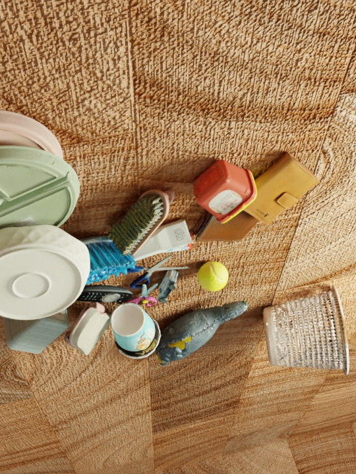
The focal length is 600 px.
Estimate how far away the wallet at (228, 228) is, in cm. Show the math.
Edge pixels: (200, 231), (256, 224)
Real size ≈ 11.0 cm
Size in the image = √((256 − 200)² + (231 − 224)²) = 56 px
Depth = focal length × real size / size in the image = 600 × 11.0 / 56 = 117.9 cm
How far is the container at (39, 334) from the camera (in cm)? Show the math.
Edge pixels: (4, 335), (69, 327)
Real size ≈ 13.5 cm
Size in the image = √((69 − 4)² + (335 − 327)²) = 65 px
Depth = focal length × real size / size in the image = 600 × 13.5 / 65 = 124.6 cm
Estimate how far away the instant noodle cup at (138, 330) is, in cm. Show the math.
Edge pixels: (134, 303), (134, 358)
Real size ≈ 12.4 cm
Size in the image = 358 − 303 = 55 px
Depth = focal length × real size / size in the image = 600 × 12.4 / 55 = 135.3 cm
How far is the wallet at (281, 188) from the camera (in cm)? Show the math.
Edge pixels: (249, 214), (303, 165)
Real size ≈ 13.3 cm
Size in the image = √((303 − 249)² + (214 − 165)²) = 73 px
Depth = focal length × real size / size in the image = 600 × 13.3 / 73 = 109.3 cm
